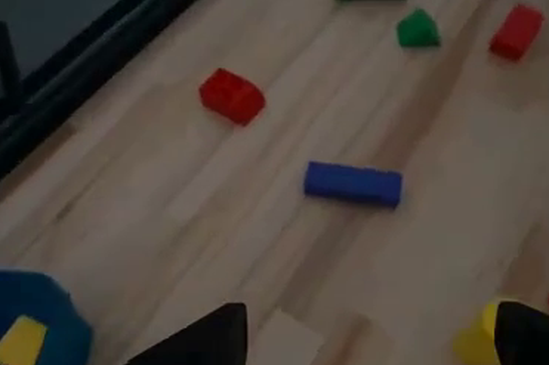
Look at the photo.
1. If the yellow block at (14, 355) were shoved to the right across the picture, would it head toward the middle or the edge?
[a] the middle [b] the edge
a
2. To centre the yellow block at (14, 355), which direction would be productive to pan, right or left?
[a] right [b] left
b
